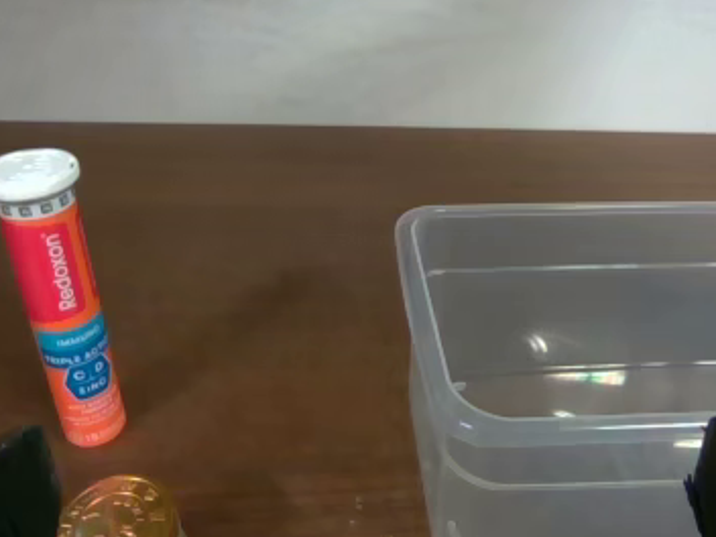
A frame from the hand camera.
From the tips of the fingers, how far forward along the approach axis is the container @ column 617, row 320? Answer in m. Just the number.
Answer: 0.213
The container @ column 617, row 320 — left of the gripper or not? Reply YES or NO.
Answer: NO.
